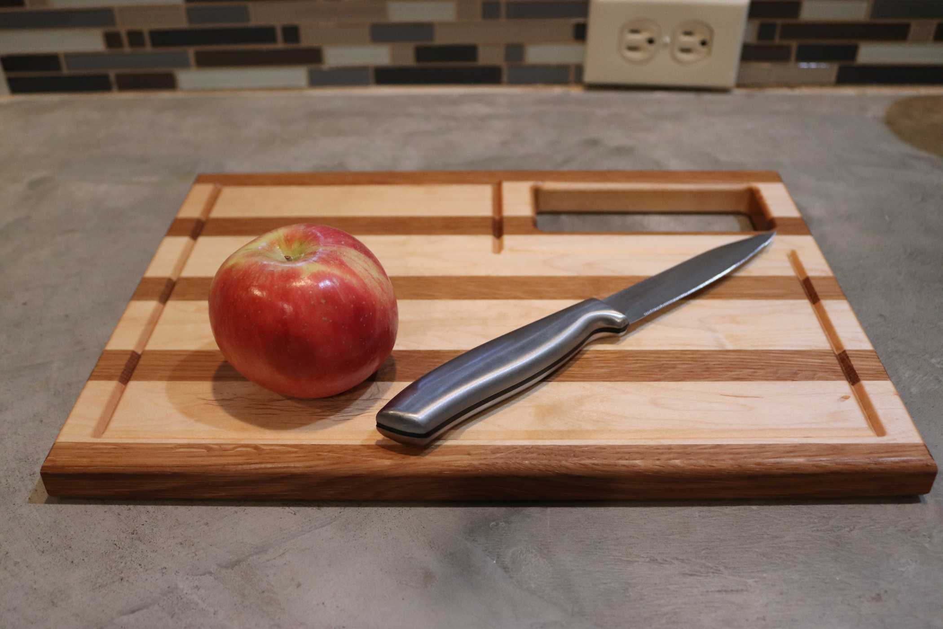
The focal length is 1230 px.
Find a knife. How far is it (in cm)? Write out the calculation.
Pixel: (543, 348)
Edges: (379, 430), (772, 232)
Size in pixels = √((772 - 379)² + (430 - 232)²) = 440 px
Actual size ≈ 20.1 cm
Depth = focal length · actual size / size in pixels = 1230 · 20.1 / 440 = 56.2 cm
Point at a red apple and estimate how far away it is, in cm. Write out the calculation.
Pixel: (304, 310)
Edges: (209, 297), (396, 325)
Size in pixels = √((396 - 209)² + (325 - 297)²) = 189 px
Actual size ≈ 8.3 cm
Depth = focal length · actual size / size in pixels = 1230 · 8.3 / 189 = 54.0 cm
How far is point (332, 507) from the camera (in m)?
0.54
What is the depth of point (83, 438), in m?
0.55
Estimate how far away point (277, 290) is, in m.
0.53
